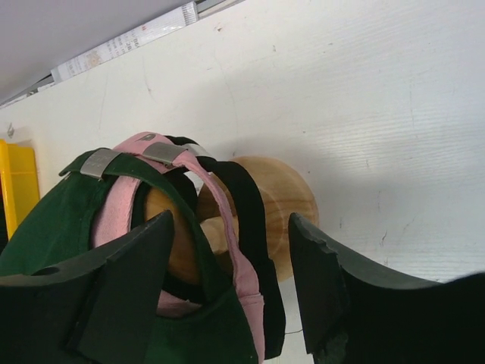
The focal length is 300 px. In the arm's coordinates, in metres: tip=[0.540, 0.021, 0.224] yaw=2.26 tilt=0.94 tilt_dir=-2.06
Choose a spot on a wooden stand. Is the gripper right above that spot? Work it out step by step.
Wooden stand: pixel (285, 191)
Spot straight below the gripper: (242, 216)
Offset right in the picture ≈ -0.036 m (measured in the arm's xy plane; from this camera angle, the point appears right of the landing spot)
Offset up in the picture ≈ 0.005 m
Picture right, in the arm's axes = (cos(yaw), sin(yaw)) = (cos(2.26), sin(2.26)) = (-0.636, 0.772)
Picture up, in the arm's axes = (-sin(yaw), cos(yaw)) = (-0.772, -0.636)
Move = offset right × picture right + offset up × picture up = -0.036 × (-0.636, 0.772) + 0.005 × (-0.772, -0.636) = (0.019, -0.031) m
Target = tip + move = (0.540, 0.021) + (0.019, -0.031) = (0.559, -0.010) m
Length of the move = √(0.019² + (-0.031)²) = 0.036 m
Lined up (within 0.02 m)? 0.036 ≥ 0.02, so no
